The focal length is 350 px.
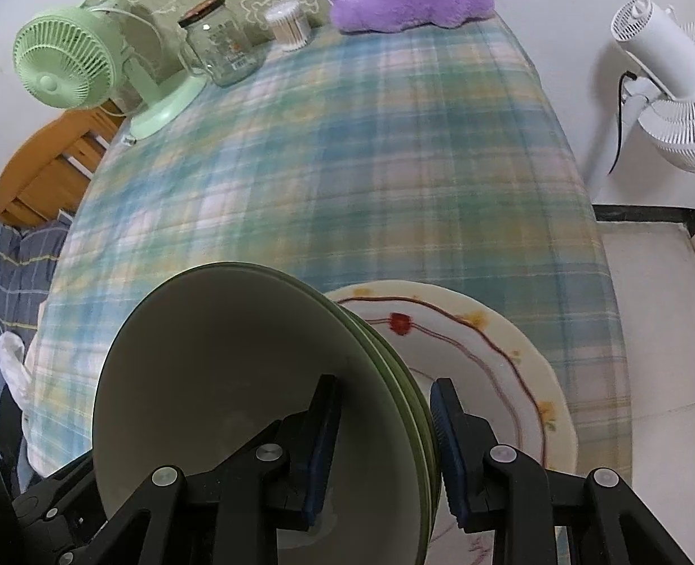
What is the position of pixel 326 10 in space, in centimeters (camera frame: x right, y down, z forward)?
(-4.9, -44.7, 44.4)

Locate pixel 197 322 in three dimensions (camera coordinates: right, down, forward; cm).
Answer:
(-5.7, 1.4, 12.1)

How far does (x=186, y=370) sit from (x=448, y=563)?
15.4cm

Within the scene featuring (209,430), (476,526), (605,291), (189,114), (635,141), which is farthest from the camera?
(635,141)

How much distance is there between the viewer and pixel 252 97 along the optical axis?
1.350 feet

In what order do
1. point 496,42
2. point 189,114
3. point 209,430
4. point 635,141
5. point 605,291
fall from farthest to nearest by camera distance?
point 635,141
point 189,114
point 496,42
point 605,291
point 209,430

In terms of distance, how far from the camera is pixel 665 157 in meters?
0.347

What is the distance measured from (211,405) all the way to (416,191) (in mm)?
216

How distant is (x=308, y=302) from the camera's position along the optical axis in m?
0.092

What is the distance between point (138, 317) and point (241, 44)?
1.509ft

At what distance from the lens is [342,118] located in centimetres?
33.4

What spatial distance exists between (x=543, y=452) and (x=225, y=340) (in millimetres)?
154

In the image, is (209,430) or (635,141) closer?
(209,430)

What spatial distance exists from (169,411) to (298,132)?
0.305 metres

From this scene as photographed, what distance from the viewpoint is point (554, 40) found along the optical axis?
42.1cm

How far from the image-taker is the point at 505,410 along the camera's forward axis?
0.150 meters

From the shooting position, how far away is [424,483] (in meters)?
0.067

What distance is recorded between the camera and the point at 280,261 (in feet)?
0.922

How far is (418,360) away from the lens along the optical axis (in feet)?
0.576

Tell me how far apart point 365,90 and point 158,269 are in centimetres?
29.4

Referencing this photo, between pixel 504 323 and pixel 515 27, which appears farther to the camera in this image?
pixel 515 27

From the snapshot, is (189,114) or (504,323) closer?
(504,323)

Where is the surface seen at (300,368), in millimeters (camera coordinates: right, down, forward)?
(-18, 32, 129)
